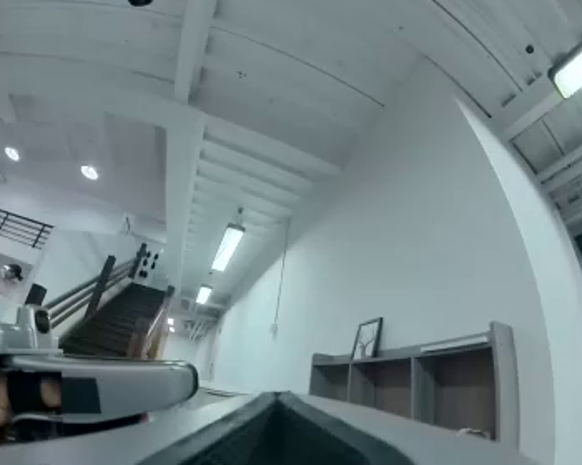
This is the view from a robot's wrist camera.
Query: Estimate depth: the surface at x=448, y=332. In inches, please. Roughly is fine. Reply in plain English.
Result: The camera is separated from the surface at x=448, y=332 by 28 inches.
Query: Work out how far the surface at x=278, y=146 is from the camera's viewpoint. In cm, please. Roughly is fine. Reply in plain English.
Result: From the viewpoint of this photo, the surface at x=278, y=146 is 195 centimeters away.
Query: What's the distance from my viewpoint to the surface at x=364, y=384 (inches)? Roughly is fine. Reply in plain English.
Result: In this image, the depth of the surface at x=364, y=384 is roughly 34 inches.
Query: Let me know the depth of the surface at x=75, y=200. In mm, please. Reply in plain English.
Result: Seen from the camera, the surface at x=75, y=200 lies at a depth of 3348 millimeters.
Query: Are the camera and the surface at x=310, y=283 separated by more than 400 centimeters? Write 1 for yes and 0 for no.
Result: 0
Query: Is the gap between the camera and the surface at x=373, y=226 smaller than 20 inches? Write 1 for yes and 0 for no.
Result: 0
